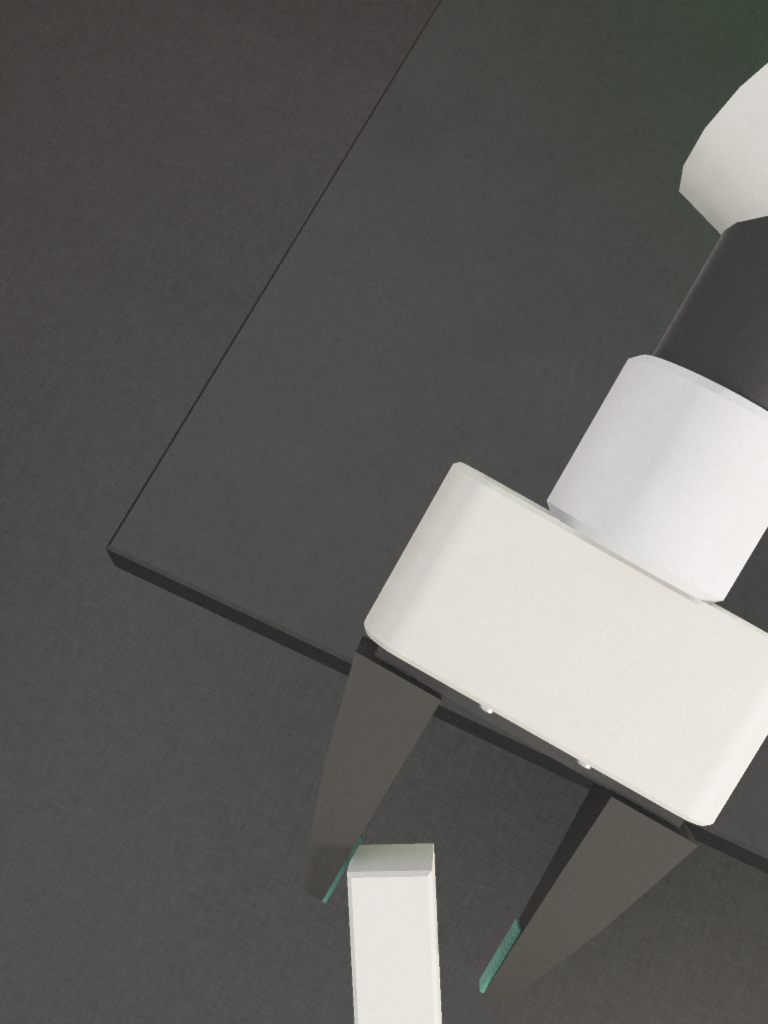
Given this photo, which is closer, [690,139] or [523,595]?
[523,595]

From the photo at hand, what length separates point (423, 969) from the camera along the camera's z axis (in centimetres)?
36.7

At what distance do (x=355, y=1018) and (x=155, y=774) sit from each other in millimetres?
950

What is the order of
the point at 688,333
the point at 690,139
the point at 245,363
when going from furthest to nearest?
1. the point at 690,139
2. the point at 245,363
3. the point at 688,333

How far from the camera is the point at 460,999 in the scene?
120.1cm

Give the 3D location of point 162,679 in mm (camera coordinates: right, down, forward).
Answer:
(-250, 189, 1322)

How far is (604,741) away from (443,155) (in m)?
0.424

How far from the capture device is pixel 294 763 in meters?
1.289

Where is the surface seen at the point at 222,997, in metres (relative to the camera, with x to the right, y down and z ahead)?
(-0.165, 0.495, 1.196)

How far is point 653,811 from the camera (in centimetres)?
36.4

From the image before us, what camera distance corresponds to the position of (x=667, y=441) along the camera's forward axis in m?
0.335

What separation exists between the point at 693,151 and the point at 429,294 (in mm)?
294

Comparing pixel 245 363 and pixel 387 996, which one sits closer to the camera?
pixel 387 996

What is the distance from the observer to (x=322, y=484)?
59.1 centimetres

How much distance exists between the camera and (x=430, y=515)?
0.357 m

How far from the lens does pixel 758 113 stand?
1.095ft

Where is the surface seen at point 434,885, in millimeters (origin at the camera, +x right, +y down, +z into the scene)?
(16, 121, 380)

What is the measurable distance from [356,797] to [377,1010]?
6.7cm

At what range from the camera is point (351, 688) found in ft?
1.190

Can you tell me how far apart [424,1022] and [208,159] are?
1.413 metres

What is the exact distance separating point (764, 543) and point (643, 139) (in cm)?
25.4

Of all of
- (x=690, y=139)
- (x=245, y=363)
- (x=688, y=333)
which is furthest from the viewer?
(x=690, y=139)
